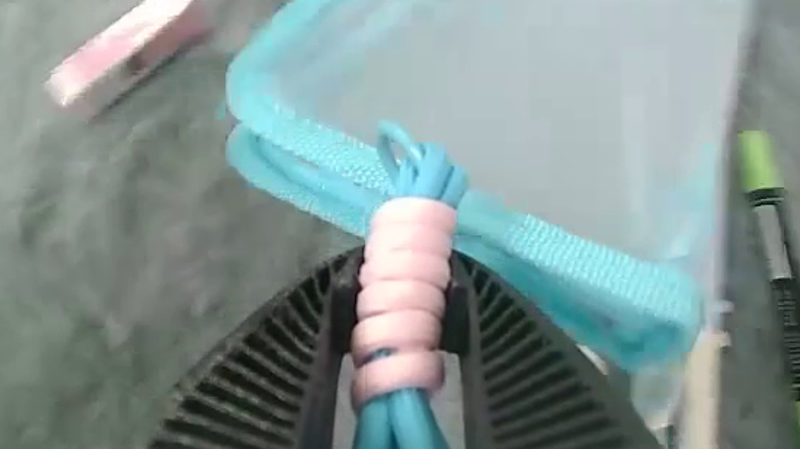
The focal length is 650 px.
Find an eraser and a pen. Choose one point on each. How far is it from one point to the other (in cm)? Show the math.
Eraser: at (127, 45), depth ~ 26.4 cm
Pen: at (792, 311), depth ~ 22.6 cm
Difference in the image plane ~ 26.5 cm
Depth difference = 26.4 - 22.6 = 3.8 cm
Total distance = sqrt(difference in the image plane**2 + depth difference**2) = sqrt(26.5**2 + 3.8**2) = 26.8 cm
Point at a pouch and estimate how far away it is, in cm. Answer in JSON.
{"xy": [552, 64], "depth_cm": 26.7}
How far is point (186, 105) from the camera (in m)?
0.267
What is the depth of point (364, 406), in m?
0.109
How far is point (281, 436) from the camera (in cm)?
8.5
